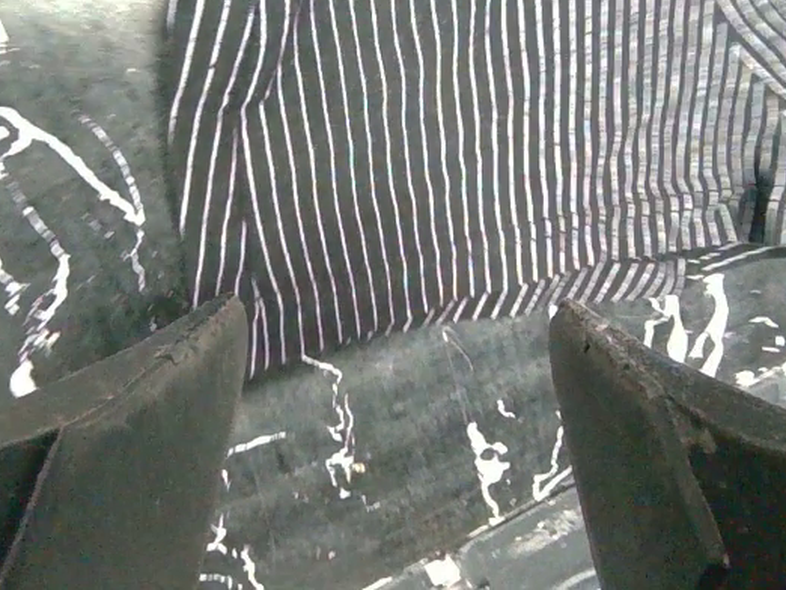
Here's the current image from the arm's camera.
Distance of the striped cloth at (542,79) from the lens (cm)? A rough figure will do. Reply in plain English. -> The distance from the camera to the striped cloth at (542,79) is 18 cm.
If the jaws kept going straight ahead, would they pass within 2 cm of the striped cloth at (542,79)? True or false? -> false
